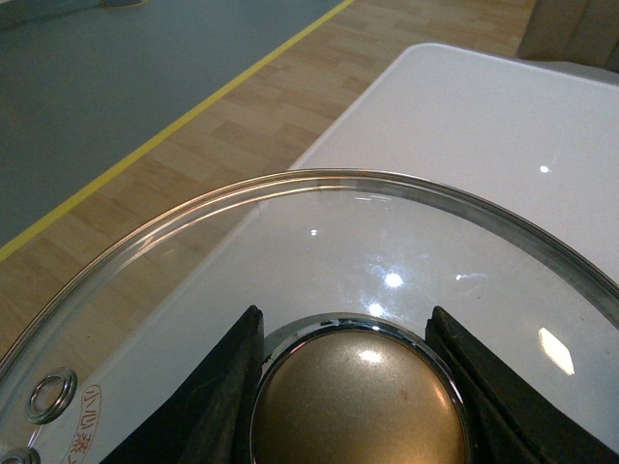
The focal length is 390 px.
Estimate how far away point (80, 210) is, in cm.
141.5
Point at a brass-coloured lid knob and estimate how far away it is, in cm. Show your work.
Location: (355, 398)
Opposite edges: (259, 397), (451, 397)
Size in pixels = 451 − 259 = 192 px
Actual size ≈ 3.8 cm
Distance from the camera = focal length × actual size ÷ size in pixels = 390 × 3.8 ÷ 192 = 7.7 cm
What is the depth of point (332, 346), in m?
0.080
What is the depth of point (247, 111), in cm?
177.7
